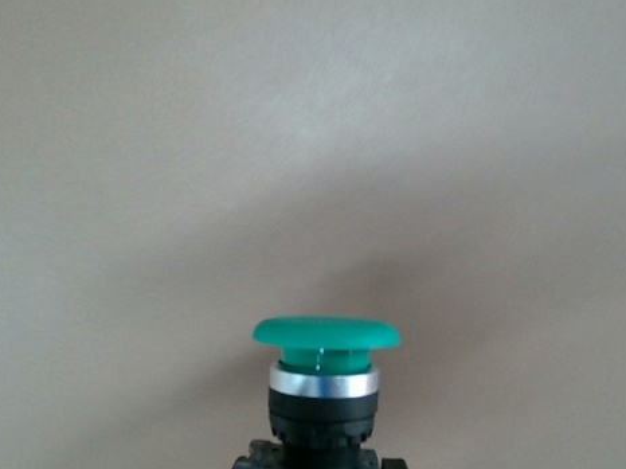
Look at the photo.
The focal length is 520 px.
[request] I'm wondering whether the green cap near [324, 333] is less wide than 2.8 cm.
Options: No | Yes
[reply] Yes
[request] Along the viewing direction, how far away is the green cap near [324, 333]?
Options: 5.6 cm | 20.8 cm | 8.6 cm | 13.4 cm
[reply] 13.4 cm
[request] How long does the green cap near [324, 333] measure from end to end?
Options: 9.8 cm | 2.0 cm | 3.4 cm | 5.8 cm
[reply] 3.4 cm
